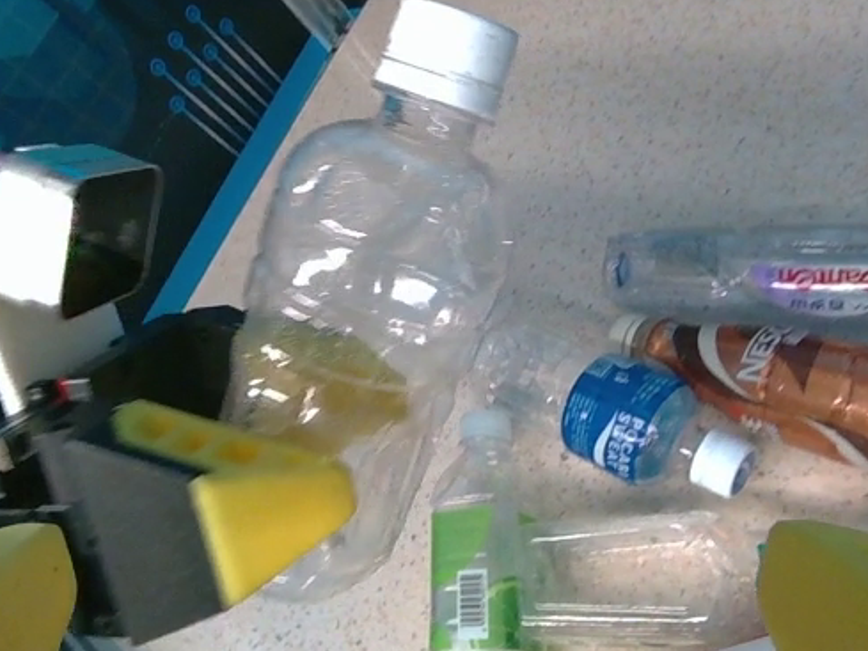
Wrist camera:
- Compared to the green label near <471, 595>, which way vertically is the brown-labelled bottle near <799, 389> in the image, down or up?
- Up
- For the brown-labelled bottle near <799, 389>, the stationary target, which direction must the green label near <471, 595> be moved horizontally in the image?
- Right
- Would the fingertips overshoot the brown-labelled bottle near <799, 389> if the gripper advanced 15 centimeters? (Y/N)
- N
